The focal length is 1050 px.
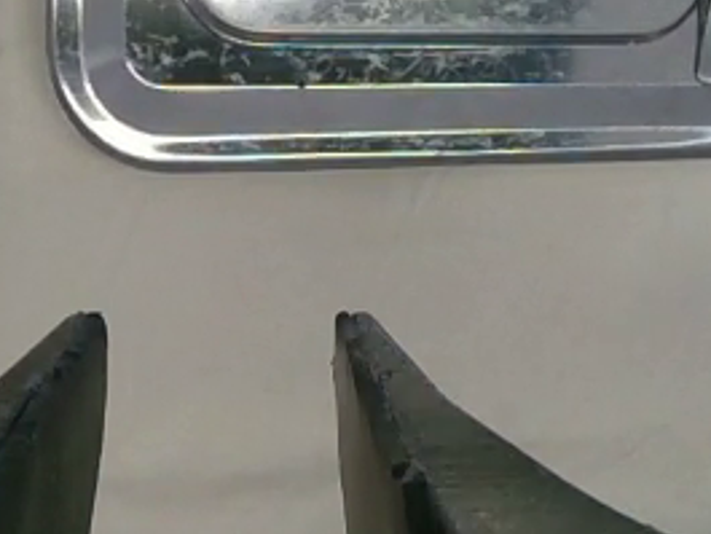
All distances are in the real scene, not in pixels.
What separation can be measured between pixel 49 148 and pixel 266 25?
0.230ft

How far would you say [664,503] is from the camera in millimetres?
383

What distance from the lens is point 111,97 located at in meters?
0.282

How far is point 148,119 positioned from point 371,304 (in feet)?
0.296

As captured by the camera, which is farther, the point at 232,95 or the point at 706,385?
the point at 706,385

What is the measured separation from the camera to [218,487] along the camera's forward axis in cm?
32.7

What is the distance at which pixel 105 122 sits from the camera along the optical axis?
11.15 inches

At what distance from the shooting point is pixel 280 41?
29.4 centimetres

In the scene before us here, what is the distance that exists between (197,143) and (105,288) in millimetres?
49

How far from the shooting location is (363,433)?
0.350 ft

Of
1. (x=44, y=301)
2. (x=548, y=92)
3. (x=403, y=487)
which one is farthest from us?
(x=548, y=92)

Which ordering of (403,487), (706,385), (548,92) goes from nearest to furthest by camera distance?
1. (403,487)
2. (548,92)
3. (706,385)

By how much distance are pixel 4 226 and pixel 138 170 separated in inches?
1.58

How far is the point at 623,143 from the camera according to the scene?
0.339 m

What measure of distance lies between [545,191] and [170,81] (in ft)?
0.409

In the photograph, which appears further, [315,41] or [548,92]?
[548,92]

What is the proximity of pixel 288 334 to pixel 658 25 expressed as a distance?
0.497ft

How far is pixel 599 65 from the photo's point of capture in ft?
1.078

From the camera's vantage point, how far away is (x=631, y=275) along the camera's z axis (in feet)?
1.160

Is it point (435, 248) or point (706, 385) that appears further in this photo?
point (706, 385)

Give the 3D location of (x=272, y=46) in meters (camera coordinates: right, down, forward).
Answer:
(-0.024, -0.063, 0.294)

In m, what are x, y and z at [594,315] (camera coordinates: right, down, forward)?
(0.078, 0.015, 0.353)

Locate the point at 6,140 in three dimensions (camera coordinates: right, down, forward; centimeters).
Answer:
(-9.5, -3.4, 27.8)
